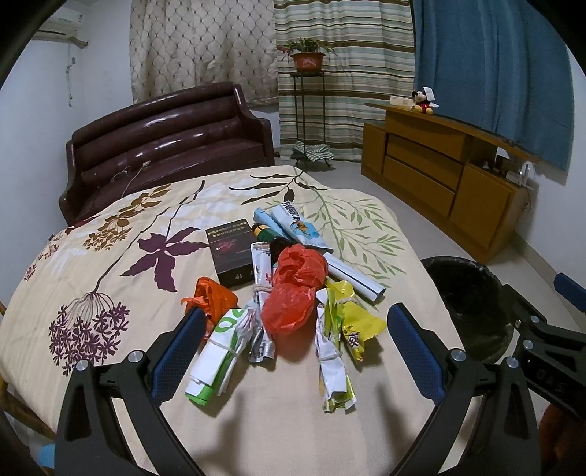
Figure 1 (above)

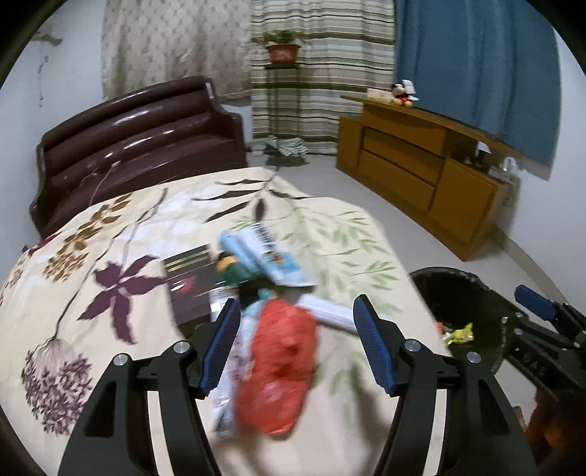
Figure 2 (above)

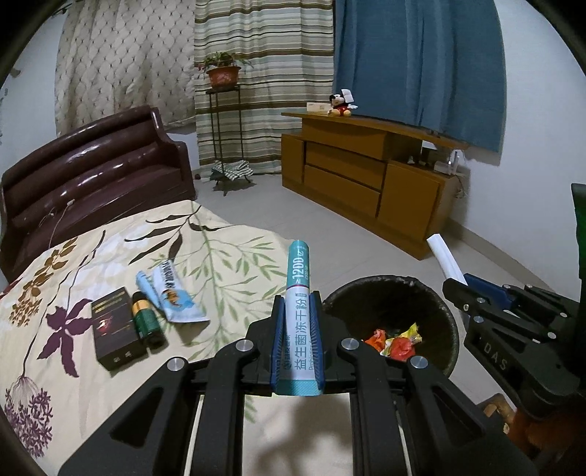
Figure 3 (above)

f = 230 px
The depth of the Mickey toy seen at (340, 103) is 1.326 m.
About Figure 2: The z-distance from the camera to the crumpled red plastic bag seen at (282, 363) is 0.122 m.
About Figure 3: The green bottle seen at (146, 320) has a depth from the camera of 0.174 m.
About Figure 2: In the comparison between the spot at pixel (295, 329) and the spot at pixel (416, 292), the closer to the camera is the spot at pixel (295, 329).
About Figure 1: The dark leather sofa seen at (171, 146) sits 1.665 m from the camera.
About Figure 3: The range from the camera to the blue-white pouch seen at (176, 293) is 0.200 m.
